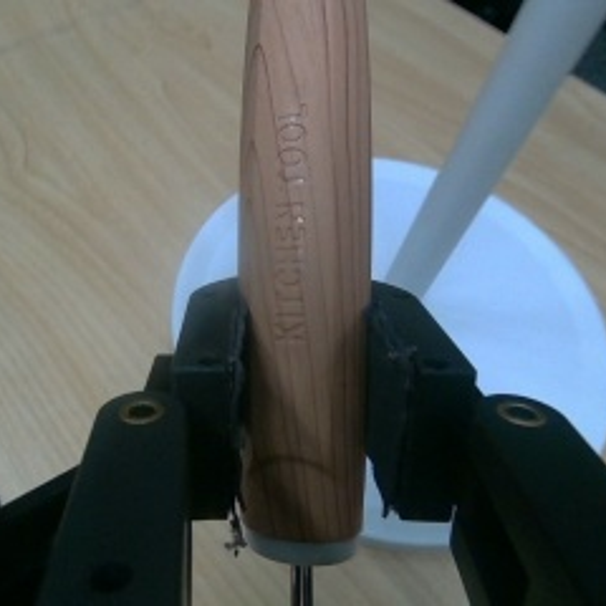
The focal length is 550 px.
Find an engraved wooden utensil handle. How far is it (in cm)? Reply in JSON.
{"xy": [306, 119], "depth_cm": 8.7}
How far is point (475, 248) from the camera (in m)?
0.287
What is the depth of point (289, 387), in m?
0.090
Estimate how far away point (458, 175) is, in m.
0.180
